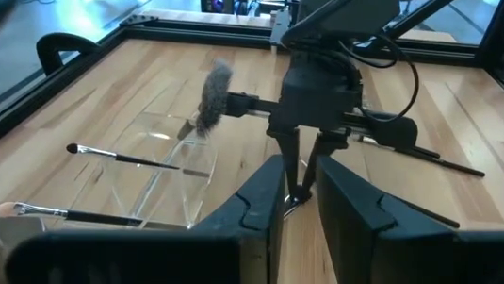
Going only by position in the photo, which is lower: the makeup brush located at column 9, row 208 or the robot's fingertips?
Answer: the makeup brush located at column 9, row 208
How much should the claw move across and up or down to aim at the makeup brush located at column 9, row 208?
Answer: 25.0 centimeters to the left, 11.6 centimeters down
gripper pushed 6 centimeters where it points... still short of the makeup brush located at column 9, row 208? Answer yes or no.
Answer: yes
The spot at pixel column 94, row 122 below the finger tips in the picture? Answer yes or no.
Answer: no
